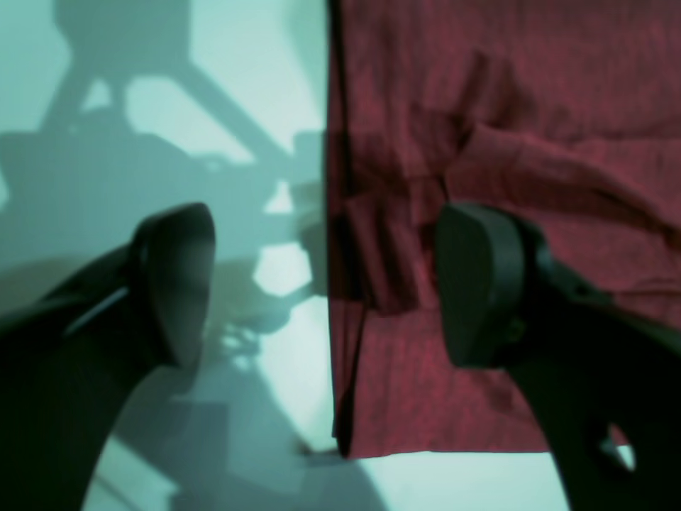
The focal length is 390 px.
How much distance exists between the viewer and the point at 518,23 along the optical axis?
152 mm

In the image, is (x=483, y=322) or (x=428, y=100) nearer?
(x=483, y=322)

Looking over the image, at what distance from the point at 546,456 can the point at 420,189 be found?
0.150m

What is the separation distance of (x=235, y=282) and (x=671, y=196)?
0.195m

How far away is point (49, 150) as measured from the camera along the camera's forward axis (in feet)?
0.494

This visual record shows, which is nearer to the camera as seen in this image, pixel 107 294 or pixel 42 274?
pixel 107 294

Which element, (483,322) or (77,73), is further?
(77,73)

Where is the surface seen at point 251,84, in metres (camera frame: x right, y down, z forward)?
(-0.035, -0.067, 0.150)

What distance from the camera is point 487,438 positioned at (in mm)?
189

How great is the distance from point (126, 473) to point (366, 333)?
0.447 feet

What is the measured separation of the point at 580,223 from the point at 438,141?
7.4cm

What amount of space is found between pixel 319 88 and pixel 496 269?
11.1cm

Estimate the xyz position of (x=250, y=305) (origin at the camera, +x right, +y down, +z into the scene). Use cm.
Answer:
(-3.9, 2.2, 16.9)

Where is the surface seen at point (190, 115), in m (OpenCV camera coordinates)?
(-0.059, -0.055, 0.151)

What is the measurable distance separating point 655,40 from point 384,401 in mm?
190

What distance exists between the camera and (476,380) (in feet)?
0.598

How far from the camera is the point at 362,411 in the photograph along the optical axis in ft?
0.586

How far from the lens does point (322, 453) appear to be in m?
0.187

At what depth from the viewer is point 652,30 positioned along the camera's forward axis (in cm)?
15.5

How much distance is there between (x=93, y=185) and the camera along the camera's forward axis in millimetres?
155

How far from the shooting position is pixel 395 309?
165 mm
